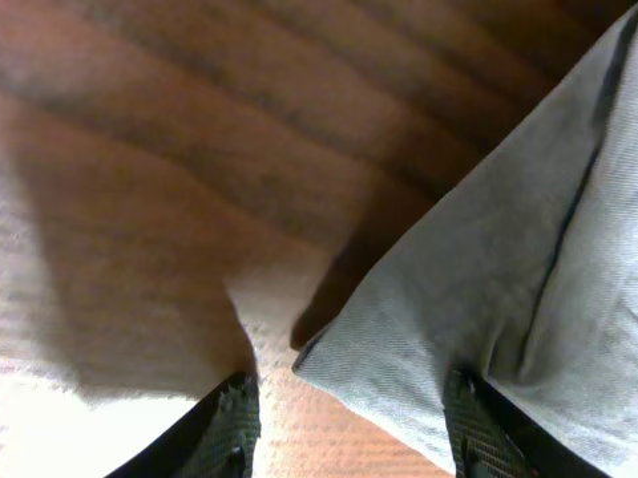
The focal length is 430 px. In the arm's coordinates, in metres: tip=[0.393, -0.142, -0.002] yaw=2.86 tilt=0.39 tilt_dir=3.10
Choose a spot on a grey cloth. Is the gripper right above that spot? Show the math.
Grey cloth: pixel (578, 279)
Where the gripper would land: (345, 385)
Offset right in the picture ≈ 0.060 m
Offset up in the picture ≈ 0.018 m
Picture right, in the arm's axes = (cos(yaw), sin(yaw)) = (cos(2.86), sin(2.86)) = (-0.961, 0.278)
Picture up, in the arm's axes = (-sin(yaw), cos(yaw)) = (-0.278, -0.961)
Move = offset right × picture right + offset up × picture up = 0.060 × (-0.961, 0.278) + 0.018 × (-0.278, -0.961) = (-0.063, -0.001) m
Goal = tip + move = (0.393, -0.142) + (-0.063, -0.001) = (0.330, -0.143) m
Length of the move = √((-0.063)² + (-0.001)²) = 0.063 m
Lined up (within 0.02 m)? 0.063 ≥ 0.02, so no
